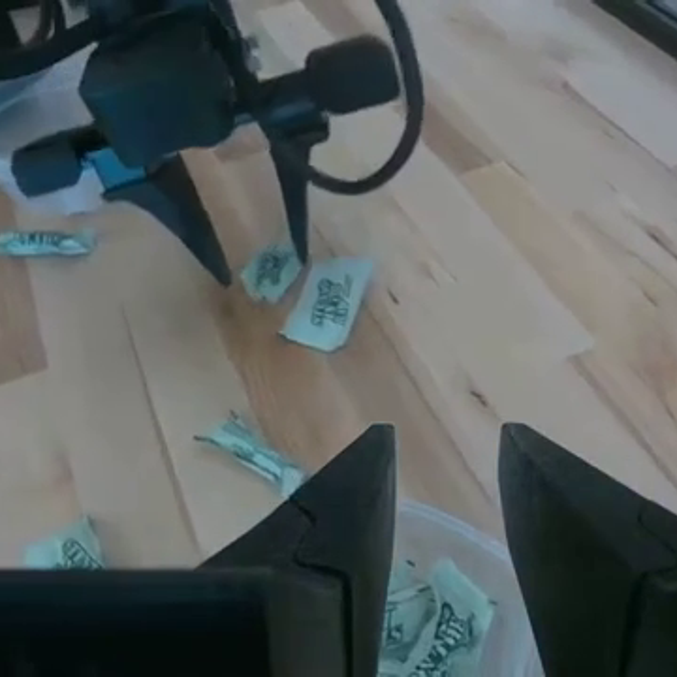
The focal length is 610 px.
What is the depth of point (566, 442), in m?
0.29
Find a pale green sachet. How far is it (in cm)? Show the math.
Position in the image: (68, 551)
Opposite edges: (36, 543), (98, 543)
Apparent size = 98 − 36 = 62 px
Actual size ≈ 2.6 cm
Distance = focal length × actual size / apparent size = 610 × 2.6 / 62 = 25.6 cm
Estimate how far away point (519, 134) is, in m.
0.43
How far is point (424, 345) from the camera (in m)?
0.33
